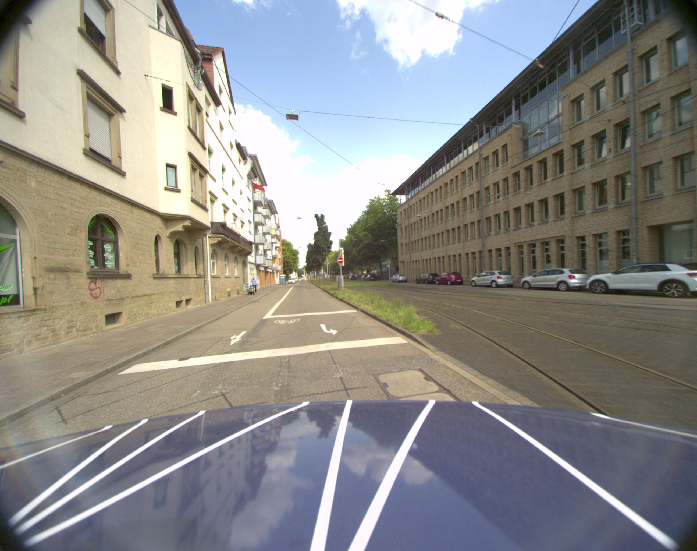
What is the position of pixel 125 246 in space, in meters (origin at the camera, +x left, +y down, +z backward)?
(8.08, -1.13, -8.83)

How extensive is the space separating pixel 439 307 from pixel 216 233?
1502 cm

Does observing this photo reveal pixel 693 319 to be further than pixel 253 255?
No

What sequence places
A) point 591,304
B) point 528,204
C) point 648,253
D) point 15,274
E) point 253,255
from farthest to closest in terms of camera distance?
point 253,255, point 528,204, point 648,253, point 591,304, point 15,274

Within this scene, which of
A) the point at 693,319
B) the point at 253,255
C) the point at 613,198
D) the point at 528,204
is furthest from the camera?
the point at 253,255

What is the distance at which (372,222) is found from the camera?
50959mm

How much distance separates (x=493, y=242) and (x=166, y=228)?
27853 millimetres

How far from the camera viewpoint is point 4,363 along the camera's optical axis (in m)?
5.09

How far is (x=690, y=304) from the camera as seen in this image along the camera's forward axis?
922 cm

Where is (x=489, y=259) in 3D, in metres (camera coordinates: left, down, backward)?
(-15.30, -2.00, -26.74)

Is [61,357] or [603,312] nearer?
[61,357]

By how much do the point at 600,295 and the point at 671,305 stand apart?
351cm

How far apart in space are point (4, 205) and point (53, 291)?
211 centimetres

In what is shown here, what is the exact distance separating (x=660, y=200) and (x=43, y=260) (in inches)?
1042

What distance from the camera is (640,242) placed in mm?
14613

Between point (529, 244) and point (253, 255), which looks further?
point (253, 255)

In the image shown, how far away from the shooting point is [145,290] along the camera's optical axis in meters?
9.80

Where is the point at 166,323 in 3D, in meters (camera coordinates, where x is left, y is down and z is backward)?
(7.24, 1.79, -9.63)

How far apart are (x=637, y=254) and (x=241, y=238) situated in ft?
93.5

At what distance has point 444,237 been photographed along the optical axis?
3434 cm

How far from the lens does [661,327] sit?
6233mm

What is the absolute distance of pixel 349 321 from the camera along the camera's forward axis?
8.57m

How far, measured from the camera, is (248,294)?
23830 mm
